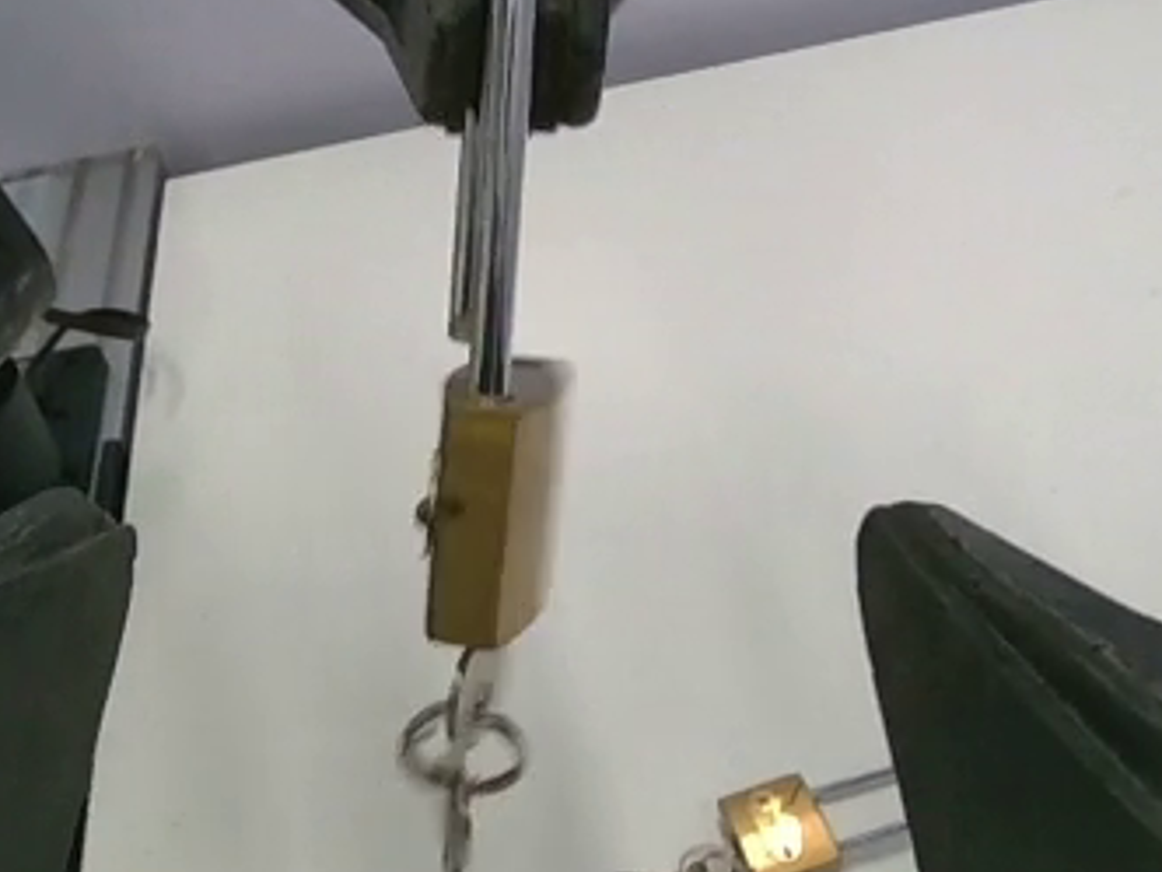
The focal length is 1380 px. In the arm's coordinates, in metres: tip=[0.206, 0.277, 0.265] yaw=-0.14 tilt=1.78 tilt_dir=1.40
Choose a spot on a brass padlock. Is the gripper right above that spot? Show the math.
Brass padlock: pixel (488, 520)
Where the gripper would land: (489, 525)
Gap right in the picture ≈ 0.001 m
Gap up in the picture ≈ -0.009 m
Picture right, in the arm's axes = (cos(yaw), sin(yaw)) = (cos(-0.14), sin(-0.14)) = (0.990, -0.140)
Picture up, in the arm's axes = (-sin(yaw), cos(yaw)) = (0.140, 0.990)
Move = gap right · picture right + gap up · picture up = 0.001 · (0.990, -0.140) + (-0.009) · (0.140, 0.990) = (0.000, -0.009) m
New position = tip + move = (0.206, 0.277) + (0.000, -0.009) = (0.206, 0.268) m
Distance to move = √(0.000² + (-0.009)²) = 0.009 m
Lined up (within 0.02 m)? 0.009 < 0.02, so yes
